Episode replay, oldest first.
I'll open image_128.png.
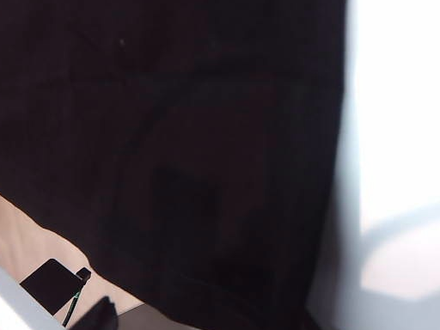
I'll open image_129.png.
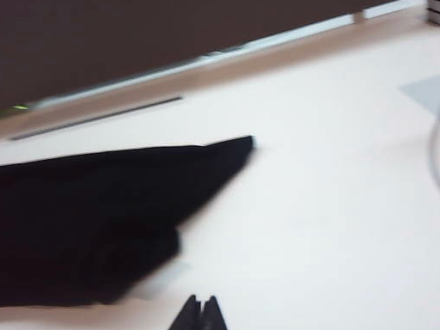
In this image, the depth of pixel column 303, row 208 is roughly three hundred sixty-nine millimetres.
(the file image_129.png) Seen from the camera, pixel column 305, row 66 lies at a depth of six hundred twenty-six millimetres.
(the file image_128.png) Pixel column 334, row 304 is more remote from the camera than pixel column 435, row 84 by thirty millimetres.
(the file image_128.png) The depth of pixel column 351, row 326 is ninety-nine millimetres.
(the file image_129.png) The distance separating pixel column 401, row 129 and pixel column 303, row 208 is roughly one hundred forty-nine millimetres.
